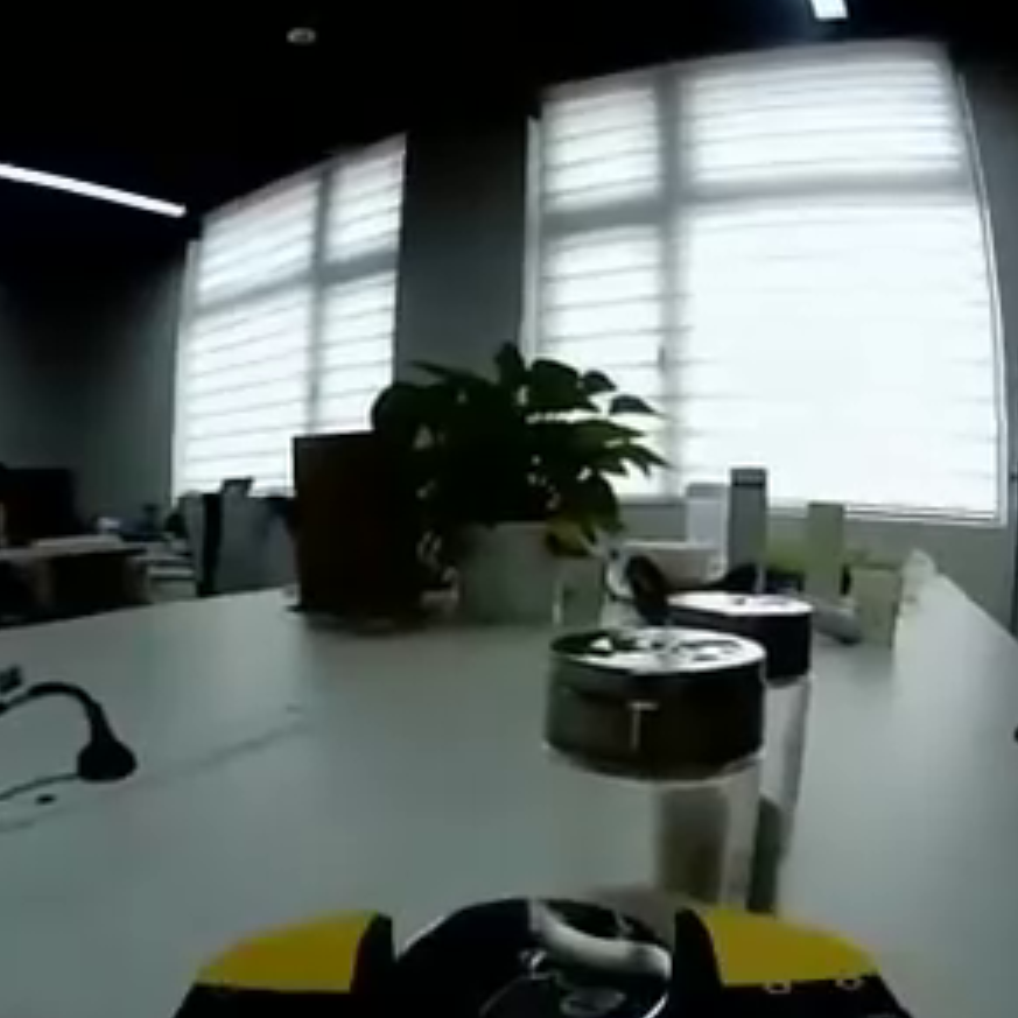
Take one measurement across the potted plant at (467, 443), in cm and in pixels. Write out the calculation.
Real size ≈ 34.0 cm
Opposite edges: (391, 386), (596, 539)
Apparent size = √((596 - 391)² + (539 - 386)²) = 256 px
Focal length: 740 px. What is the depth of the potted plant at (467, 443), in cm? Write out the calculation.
Depth = focal length · real size / apparent size = 740 · 34.0 / 256 = 98.3 cm
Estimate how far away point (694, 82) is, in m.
2.23
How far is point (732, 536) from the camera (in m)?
1.16
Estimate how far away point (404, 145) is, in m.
2.86
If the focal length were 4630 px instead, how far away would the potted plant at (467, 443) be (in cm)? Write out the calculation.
Depth = focal length · real size / apparent size = 4630 · 34.0 / 256 = 614.9 cm
